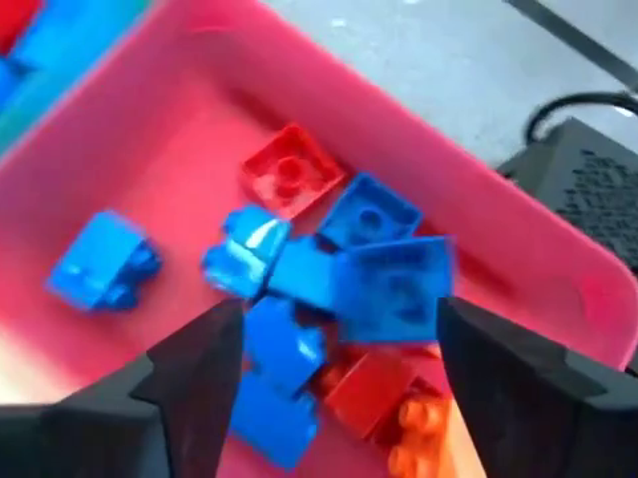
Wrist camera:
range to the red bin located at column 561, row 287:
6.3 inches
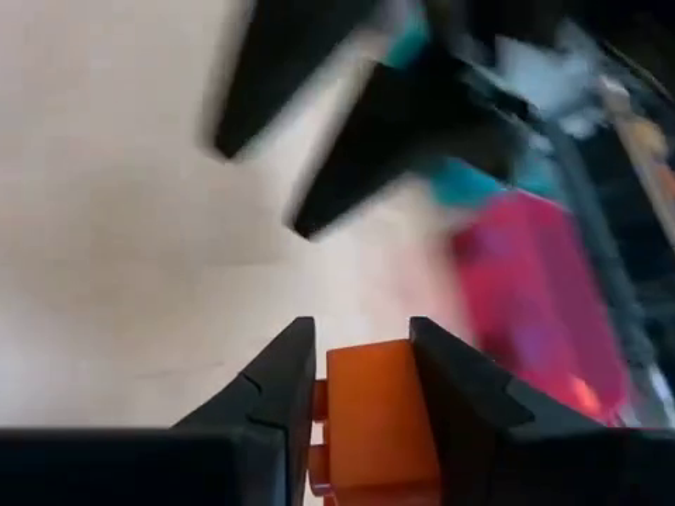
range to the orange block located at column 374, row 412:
3.4 inches
